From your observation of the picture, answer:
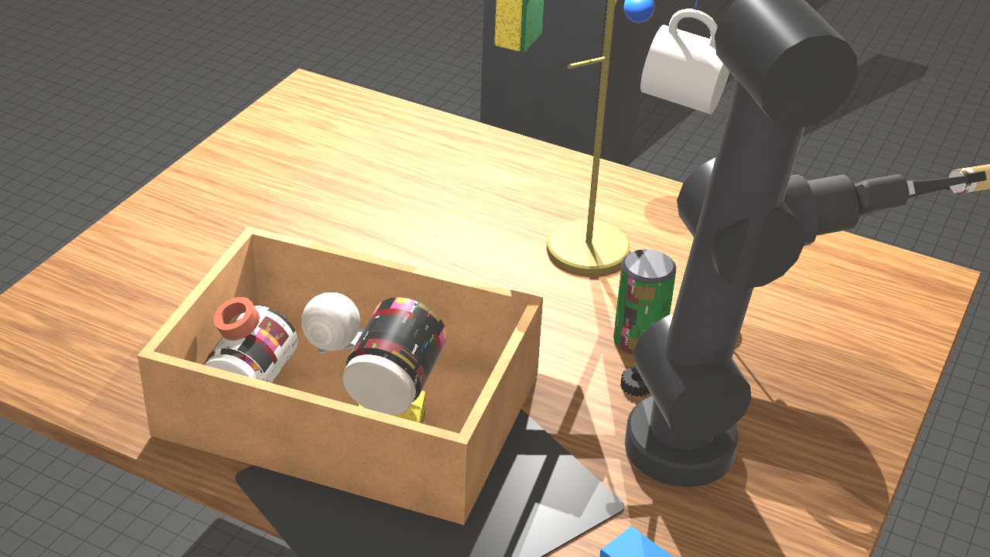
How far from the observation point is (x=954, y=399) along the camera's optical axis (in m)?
2.901

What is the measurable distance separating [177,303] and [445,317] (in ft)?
1.192

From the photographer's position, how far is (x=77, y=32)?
402.1 cm

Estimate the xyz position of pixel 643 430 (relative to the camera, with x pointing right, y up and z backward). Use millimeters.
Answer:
(167, -172, -1578)

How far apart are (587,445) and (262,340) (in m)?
0.393

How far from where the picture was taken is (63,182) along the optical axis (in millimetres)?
3416

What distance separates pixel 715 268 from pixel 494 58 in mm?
2011

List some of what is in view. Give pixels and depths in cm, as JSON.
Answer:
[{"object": "jar", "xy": [394, 356], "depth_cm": 148.7}]

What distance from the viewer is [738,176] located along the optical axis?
1352 millimetres

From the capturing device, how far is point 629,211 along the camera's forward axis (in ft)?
6.507

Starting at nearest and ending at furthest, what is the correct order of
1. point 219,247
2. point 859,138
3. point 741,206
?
point 741,206, point 219,247, point 859,138

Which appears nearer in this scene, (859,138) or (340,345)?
(340,345)

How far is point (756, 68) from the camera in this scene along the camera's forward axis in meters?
1.267

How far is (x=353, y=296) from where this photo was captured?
5.592ft

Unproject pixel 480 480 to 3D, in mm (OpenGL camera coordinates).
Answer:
(-16, -221, -1526)

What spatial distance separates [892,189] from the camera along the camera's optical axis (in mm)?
1413

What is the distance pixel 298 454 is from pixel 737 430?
0.494 m

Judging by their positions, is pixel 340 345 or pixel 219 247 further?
pixel 219 247
